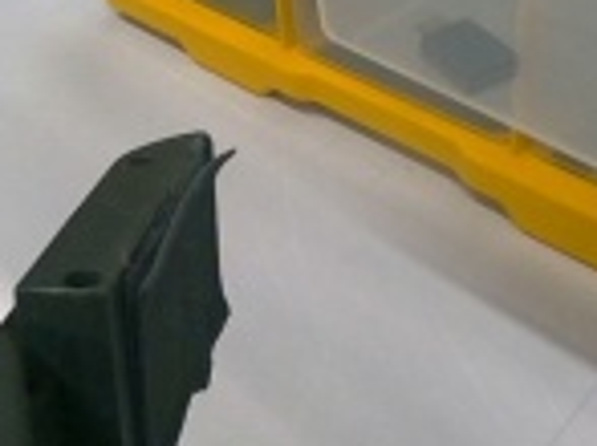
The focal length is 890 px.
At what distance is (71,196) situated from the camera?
363mm

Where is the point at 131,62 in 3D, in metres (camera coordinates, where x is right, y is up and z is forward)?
(-0.080, 0.079, 0.435)

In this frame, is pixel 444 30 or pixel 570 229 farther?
pixel 570 229

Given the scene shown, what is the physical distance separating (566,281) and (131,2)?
0.853 feet

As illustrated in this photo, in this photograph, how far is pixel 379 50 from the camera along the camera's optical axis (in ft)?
0.652

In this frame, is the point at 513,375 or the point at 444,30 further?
the point at 513,375

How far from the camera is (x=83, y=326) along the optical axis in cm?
7.2

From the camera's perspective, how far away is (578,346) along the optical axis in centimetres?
27.9

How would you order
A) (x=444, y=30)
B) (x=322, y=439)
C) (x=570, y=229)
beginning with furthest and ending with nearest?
(x=570, y=229) > (x=322, y=439) > (x=444, y=30)

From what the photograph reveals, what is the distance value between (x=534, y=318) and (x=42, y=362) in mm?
239

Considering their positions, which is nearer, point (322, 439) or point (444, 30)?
point (444, 30)

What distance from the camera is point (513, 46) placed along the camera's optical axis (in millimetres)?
168

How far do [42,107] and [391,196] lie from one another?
0.174 meters

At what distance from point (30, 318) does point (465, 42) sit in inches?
4.96

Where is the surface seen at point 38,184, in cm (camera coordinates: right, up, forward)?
(-10.5, 1.6, 37.1)

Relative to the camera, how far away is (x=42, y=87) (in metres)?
0.426

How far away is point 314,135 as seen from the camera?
37.6 centimetres

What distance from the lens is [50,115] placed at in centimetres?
40.8

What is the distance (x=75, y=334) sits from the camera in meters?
0.072

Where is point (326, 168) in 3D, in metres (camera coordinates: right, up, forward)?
(0.012, 0.023, 0.360)

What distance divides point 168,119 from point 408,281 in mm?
145

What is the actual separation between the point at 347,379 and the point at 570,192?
0.325 ft

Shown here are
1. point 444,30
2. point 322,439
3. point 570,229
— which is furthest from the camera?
point 570,229
